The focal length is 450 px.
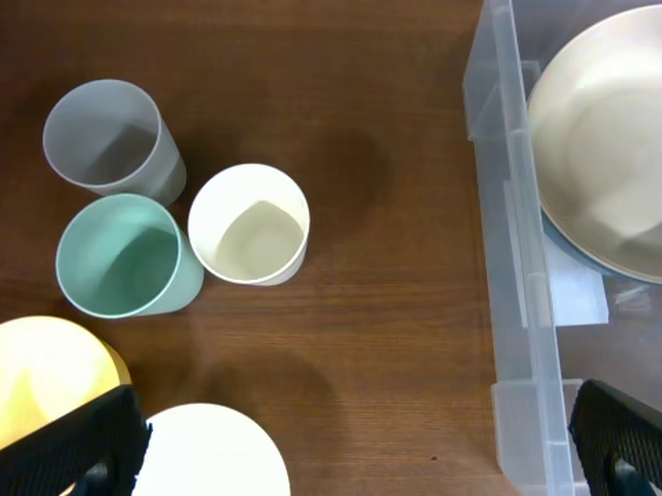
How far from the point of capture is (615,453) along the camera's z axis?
0.253 feet

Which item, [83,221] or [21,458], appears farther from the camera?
[83,221]

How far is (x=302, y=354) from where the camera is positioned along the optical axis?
349 mm

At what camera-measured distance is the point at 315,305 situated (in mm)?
357

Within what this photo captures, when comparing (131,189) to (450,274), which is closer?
(131,189)

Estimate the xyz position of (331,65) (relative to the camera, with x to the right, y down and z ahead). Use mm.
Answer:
(1, -166, 408)

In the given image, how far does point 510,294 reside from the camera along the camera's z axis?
1.054ft

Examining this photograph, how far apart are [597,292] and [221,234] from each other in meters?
0.301

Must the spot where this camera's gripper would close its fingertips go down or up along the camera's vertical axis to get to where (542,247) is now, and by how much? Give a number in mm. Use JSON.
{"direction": "up", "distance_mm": 34}

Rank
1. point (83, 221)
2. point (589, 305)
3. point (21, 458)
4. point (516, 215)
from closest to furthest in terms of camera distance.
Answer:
1. point (21, 458)
2. point (516, 215)
3. point (83, 221)
4. point (589, 305)

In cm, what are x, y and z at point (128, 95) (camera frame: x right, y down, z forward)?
(-13.9, -10.5, 32.0)

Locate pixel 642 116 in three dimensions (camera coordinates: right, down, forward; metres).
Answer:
(0.256, -0.109, 0.347)

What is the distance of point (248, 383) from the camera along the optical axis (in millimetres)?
345

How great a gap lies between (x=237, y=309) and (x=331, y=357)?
8.3 cm

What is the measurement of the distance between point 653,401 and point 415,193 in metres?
0.249

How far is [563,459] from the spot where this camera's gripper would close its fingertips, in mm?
160

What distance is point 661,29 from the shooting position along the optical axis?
1.042ft

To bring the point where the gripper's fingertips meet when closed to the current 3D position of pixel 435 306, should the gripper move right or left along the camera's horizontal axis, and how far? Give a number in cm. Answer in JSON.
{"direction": "right", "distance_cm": 7.7}

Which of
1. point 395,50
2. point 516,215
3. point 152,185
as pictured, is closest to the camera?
point 516,215

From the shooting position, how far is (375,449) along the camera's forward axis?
1.083 ft

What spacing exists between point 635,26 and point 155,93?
1.296 feet

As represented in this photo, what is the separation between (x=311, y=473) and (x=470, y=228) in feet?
0.750

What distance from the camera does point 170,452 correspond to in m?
0.323

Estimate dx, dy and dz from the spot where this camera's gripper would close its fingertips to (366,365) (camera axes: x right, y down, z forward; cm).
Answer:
(2.1, 5.7, 25.0)

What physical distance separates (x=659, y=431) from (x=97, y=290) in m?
0.323

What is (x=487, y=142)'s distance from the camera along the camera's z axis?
0.347 metres

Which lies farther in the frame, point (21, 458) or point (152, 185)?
point (152, 185)
